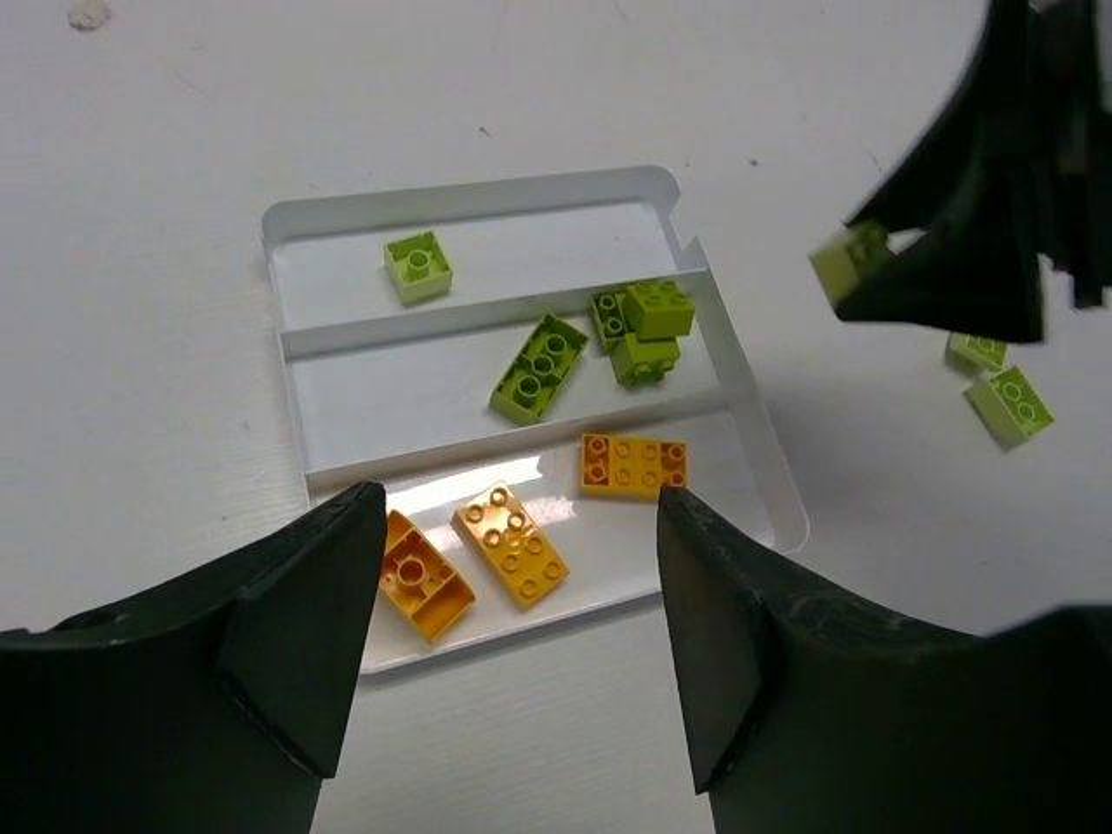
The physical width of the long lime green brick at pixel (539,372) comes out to 3.2 centimetres.
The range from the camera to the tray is 39.9 centimetres.
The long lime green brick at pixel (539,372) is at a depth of 39.9 centimetres.
